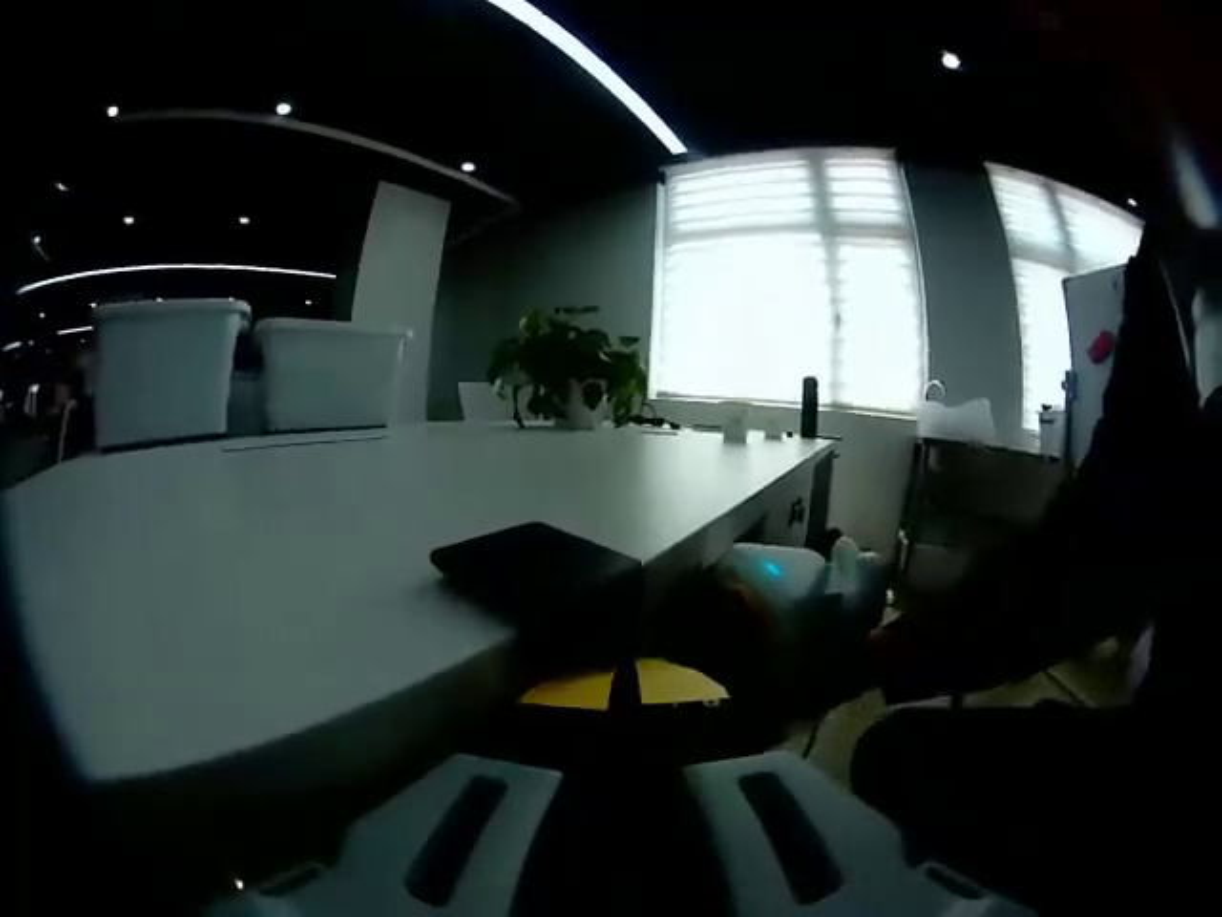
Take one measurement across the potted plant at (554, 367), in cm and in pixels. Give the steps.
Actual size ≈ 38.5 cm
Opposite edges: (489, 367), (642, 367)
Size in the image = 642 − 489 = 153 px
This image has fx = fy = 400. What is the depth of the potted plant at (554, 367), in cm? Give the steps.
Depth = focal length × actual size / size in the image = 400 × 38.5 / 153 = 100.7 cm
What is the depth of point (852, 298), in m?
1.896
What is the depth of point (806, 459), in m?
0.557
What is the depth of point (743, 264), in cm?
223.1
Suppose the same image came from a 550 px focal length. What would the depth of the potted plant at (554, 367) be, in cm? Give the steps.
Depth = focal length × actual size / size in the image = 550 × 38.5 / 153 = 138.4 cm
